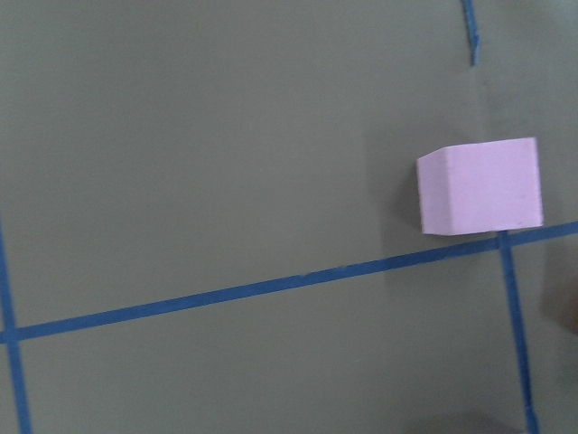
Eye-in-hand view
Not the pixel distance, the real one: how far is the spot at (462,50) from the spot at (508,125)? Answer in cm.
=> 7.3
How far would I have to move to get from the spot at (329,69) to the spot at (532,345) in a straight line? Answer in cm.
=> 28.2
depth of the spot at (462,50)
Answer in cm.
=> 34.8
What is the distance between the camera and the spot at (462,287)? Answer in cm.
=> 34.5
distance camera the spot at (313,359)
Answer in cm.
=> 34.0
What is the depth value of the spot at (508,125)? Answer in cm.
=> 34.8
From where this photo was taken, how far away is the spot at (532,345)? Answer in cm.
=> 34.6
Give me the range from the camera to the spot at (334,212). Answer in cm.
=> 34.3
